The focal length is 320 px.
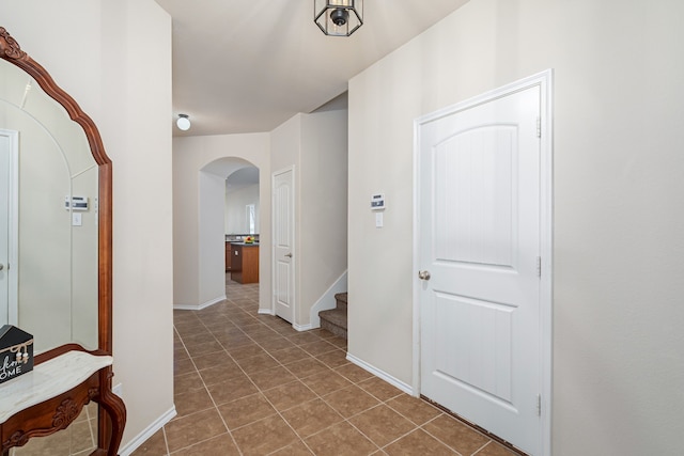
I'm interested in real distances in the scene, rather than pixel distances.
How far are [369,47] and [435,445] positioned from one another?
2.75 m

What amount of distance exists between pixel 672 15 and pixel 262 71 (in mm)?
2634

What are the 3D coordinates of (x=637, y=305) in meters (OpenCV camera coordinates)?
(1.22, 0.32, 1.32)

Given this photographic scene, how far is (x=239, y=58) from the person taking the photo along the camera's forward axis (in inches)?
103

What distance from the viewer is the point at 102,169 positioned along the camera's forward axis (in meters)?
1.55

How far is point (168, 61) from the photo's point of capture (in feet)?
6.66

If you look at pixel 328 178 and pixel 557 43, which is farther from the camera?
pixel 328 178

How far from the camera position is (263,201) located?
477 cm

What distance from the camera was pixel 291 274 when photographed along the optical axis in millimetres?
4121

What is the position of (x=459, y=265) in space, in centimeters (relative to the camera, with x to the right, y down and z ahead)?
(75, 24, 205)

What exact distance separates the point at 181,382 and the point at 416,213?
2308 mm

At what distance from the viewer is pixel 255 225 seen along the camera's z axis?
10719 millimetres

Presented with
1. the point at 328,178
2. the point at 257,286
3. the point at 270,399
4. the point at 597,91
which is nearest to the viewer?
the point at 597,91

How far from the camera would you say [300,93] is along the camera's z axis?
3.34 metres

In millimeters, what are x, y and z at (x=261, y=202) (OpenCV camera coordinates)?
(-1216, -386, 4797)

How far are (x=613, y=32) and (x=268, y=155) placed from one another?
4063 mm

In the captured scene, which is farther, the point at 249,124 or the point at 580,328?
the point at 249,124

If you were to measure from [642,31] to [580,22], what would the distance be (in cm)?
27

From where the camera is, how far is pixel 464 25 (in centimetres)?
201

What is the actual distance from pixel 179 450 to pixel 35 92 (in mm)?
1880

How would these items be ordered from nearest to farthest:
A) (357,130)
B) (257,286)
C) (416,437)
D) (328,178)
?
(416,437)
(357,130)
(328,178)
(257,286)

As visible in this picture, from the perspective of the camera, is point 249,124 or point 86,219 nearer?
point 86,219

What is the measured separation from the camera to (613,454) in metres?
1.37
